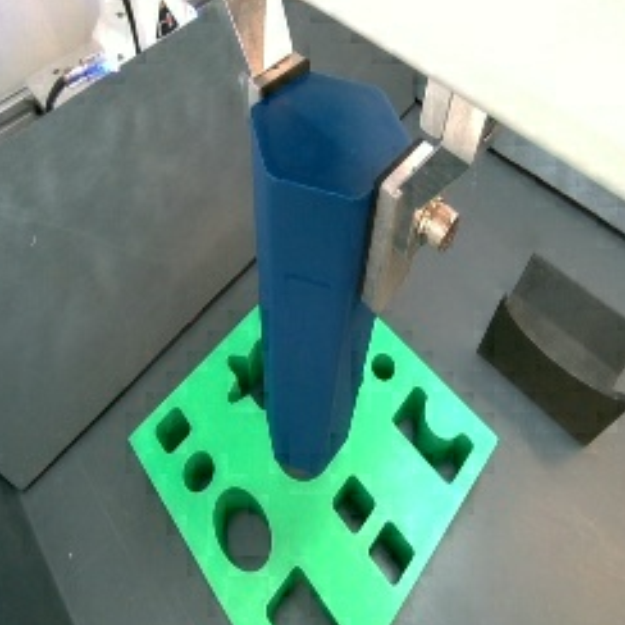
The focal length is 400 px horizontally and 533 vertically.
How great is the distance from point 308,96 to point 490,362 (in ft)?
1.207

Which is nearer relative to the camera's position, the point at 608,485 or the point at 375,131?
the point at 375,131

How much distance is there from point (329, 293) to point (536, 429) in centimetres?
35.9

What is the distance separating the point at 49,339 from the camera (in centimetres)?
37.5

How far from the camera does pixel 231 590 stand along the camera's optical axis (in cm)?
29.9

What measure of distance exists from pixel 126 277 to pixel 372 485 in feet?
0.952

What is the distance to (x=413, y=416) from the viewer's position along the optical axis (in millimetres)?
397

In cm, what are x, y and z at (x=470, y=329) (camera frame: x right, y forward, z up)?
(17.7, 45.5, -1.4)

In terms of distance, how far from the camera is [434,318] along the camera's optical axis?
0.462 meters

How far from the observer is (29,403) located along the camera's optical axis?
37.0 cm

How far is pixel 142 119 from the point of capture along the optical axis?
0.413 m

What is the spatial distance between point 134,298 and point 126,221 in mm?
60

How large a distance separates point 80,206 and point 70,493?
21.0cm

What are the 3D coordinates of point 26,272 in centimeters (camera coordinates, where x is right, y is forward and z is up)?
(-26.3, 35.9, 2.7)

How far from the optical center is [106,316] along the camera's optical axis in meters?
0.404

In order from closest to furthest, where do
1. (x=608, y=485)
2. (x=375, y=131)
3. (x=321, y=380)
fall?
(x=375, y=131)
(x=321, y=380)
(x=608, y=485)

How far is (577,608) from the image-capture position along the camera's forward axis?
0.336 m

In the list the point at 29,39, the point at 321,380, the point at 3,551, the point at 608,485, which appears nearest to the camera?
the point at 321,380

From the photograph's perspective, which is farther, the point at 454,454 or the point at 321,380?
the point at 454,454

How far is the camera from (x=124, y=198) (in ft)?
1.336

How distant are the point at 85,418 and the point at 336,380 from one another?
13.47 inches

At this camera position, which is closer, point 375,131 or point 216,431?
point 375,131

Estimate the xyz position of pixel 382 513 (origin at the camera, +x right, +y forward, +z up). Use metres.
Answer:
(0.057, 0.323, -0.121)
